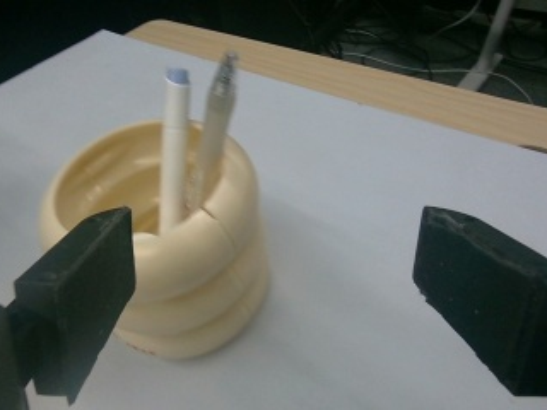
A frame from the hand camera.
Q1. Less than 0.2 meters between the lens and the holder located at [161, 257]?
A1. yes

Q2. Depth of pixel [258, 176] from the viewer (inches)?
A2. 11.7 inches

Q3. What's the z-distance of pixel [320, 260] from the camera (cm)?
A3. 24.3 centimeters

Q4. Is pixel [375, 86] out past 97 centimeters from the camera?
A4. no

